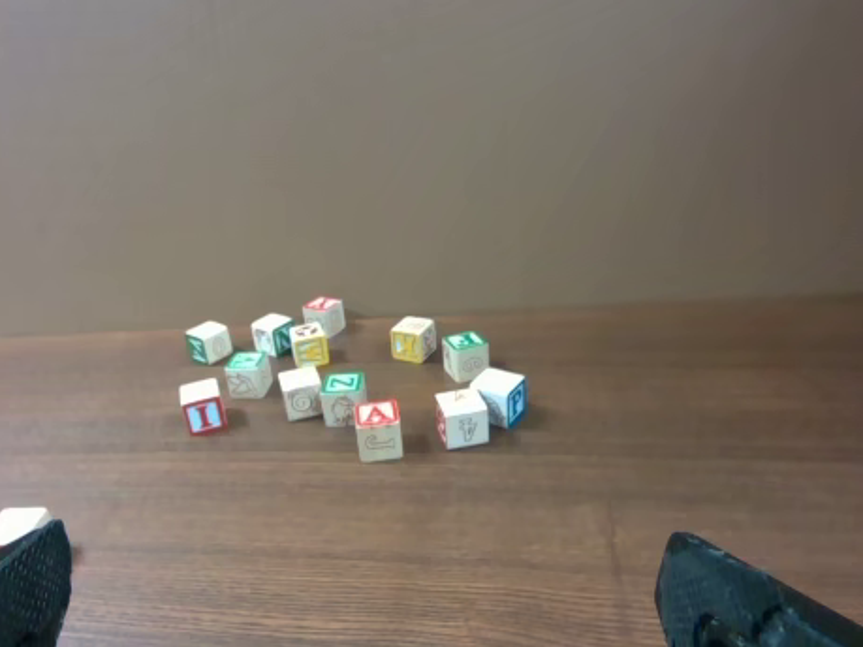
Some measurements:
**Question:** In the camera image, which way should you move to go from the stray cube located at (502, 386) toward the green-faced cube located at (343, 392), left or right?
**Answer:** left

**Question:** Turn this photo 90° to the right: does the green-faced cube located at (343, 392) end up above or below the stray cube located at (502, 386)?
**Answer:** above

